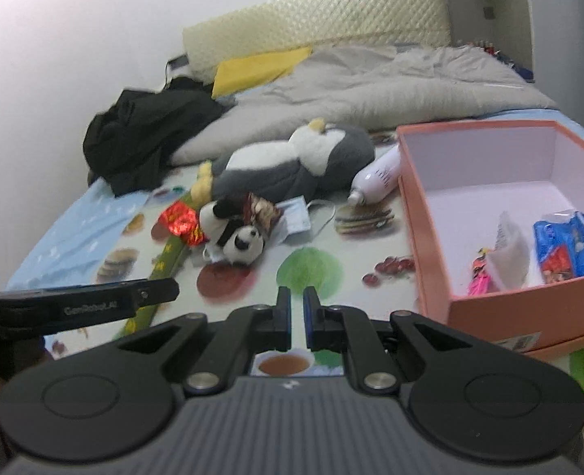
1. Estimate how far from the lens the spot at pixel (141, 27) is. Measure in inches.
Maybe 65.5 inches.
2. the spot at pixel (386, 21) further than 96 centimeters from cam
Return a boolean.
True
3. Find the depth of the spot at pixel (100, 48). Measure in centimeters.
Depth: 140.0 centimeters.
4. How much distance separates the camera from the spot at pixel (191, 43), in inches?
It's roughly 68.1 inches from the lens.
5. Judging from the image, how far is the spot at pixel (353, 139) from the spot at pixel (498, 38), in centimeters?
I get 203.6 centimeters.
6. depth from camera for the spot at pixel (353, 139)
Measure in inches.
About 19.0 inches.
